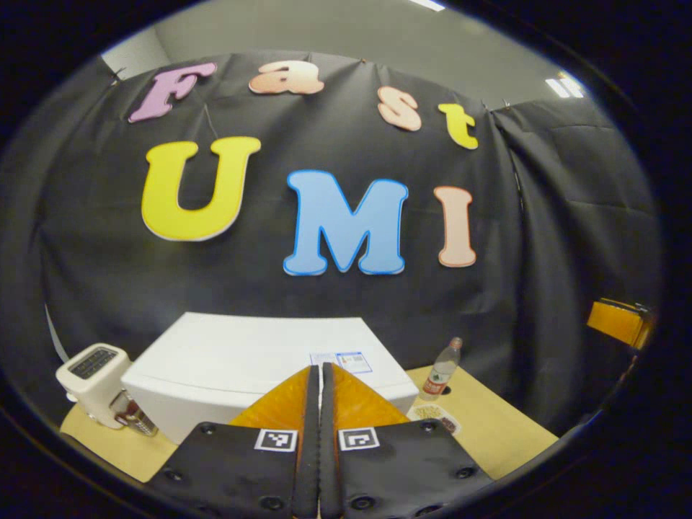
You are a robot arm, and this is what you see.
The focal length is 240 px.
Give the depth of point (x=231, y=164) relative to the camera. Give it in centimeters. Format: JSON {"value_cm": 51.2}
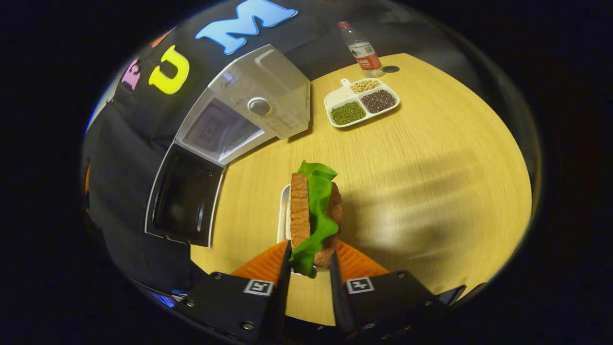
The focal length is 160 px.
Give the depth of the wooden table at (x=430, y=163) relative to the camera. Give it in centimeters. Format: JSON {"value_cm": 16.7}
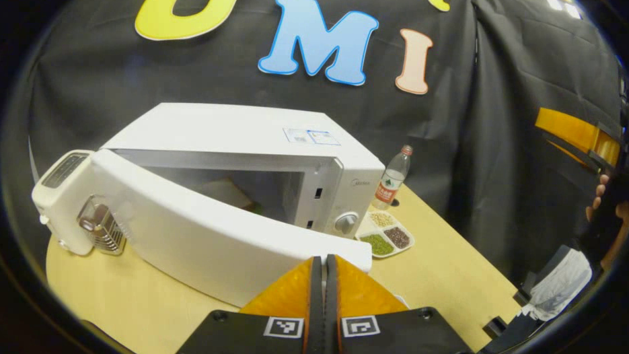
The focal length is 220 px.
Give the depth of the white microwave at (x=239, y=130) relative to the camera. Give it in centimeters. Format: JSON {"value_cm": 32.7}
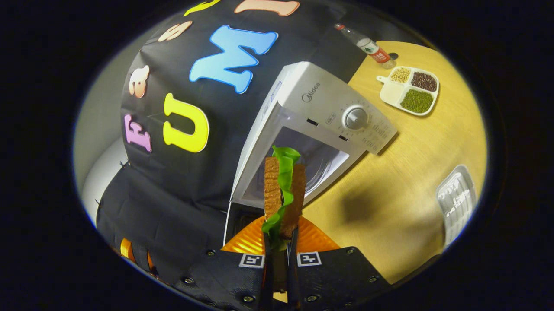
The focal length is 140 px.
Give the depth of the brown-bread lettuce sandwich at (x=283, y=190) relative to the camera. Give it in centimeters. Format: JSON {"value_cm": 11.2}
